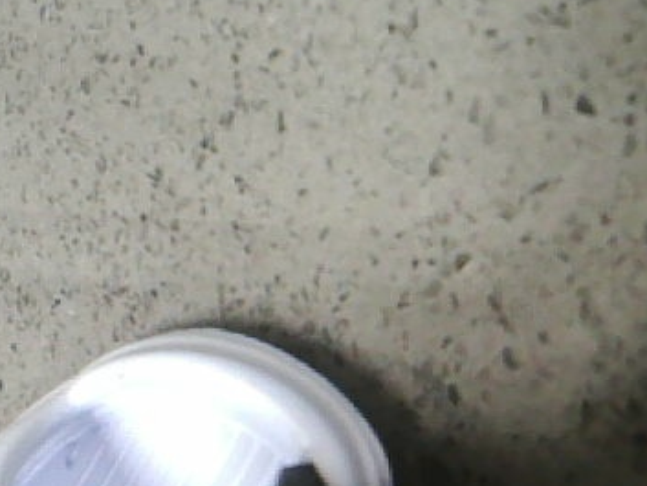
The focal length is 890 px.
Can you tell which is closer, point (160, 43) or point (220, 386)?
point (220, 386)

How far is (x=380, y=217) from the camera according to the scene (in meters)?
0.135

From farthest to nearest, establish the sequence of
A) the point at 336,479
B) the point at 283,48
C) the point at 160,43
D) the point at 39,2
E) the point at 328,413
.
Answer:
1. the point at 39,2
2. the point at 160,43
3. the point at 283,48
4. the point at 328,413
5. the point at 336,479

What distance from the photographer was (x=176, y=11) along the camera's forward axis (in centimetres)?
16.8

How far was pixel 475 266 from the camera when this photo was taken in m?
0.123

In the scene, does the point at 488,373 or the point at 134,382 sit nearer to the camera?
the point at 488,373

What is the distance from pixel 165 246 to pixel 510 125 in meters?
0.074

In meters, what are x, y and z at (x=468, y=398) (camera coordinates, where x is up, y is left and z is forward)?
(-0.022, -0.020, 0.123)

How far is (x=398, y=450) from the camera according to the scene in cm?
13.1

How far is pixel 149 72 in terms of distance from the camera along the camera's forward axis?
0.173m

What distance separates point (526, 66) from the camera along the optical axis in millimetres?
119

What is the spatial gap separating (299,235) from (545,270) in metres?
0.045

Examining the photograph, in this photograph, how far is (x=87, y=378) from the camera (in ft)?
0.543

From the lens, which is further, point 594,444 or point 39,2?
point 39,2

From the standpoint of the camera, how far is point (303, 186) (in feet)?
0.478

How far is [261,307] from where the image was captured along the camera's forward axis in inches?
5.95

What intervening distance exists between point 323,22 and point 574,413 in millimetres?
72

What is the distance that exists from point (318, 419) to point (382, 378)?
1.2 cm

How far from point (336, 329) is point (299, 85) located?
40mm

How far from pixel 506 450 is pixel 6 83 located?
0.144 metres

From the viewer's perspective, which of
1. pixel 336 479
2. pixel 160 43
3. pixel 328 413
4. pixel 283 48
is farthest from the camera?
pixel 160 43

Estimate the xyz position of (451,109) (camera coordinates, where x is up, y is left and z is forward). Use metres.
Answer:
(0.019, -0.018, 0.127)

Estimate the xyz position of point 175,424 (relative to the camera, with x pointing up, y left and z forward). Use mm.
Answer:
(-32, 26, 157)
